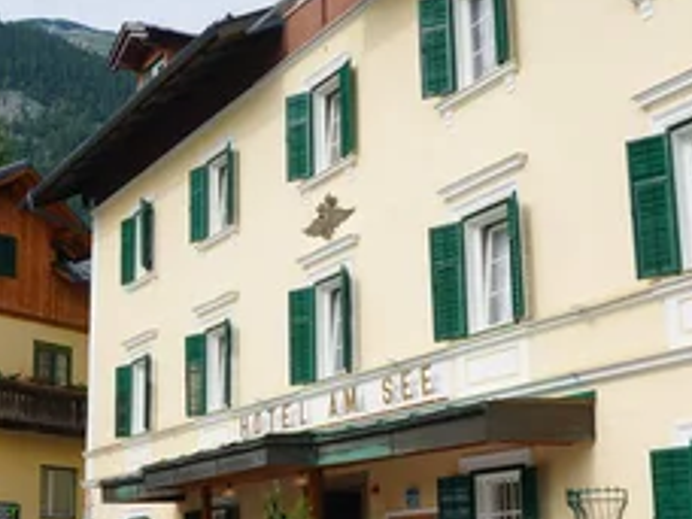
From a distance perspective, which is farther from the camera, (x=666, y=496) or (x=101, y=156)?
(x=101, y=156)

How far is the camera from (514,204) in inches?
590

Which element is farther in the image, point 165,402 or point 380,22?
point 165,402

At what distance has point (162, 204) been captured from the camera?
80.4ft

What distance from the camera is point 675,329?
41.9ft

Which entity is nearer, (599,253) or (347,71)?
(599,253)

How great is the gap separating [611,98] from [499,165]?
190 centimetres

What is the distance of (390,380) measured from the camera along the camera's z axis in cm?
1692

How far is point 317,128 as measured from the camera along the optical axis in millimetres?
19538

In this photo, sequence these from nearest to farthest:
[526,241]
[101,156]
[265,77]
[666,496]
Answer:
[666,496], [526,241], [265,77], [101,156]

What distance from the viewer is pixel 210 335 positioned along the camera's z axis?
21858 millimetres

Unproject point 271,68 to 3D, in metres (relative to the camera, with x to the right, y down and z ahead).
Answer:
(-1.25, -3.18, 20.86)

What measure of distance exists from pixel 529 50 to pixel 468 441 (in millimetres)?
4941

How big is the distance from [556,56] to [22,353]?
80.4ft

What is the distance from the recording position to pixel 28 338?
35895 millimetres

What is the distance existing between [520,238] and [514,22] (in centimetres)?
273

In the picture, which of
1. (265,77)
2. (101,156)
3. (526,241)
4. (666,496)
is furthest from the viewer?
(101,156)

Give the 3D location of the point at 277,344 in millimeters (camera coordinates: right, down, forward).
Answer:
(-1104, 1370, 19862)

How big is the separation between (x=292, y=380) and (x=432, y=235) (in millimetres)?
4098

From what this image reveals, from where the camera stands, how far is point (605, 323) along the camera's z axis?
13.6 meters

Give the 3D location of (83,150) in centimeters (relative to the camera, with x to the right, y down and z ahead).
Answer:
(-534, -221, 2510)

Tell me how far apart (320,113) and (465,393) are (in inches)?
234

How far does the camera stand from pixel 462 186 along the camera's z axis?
1597cm
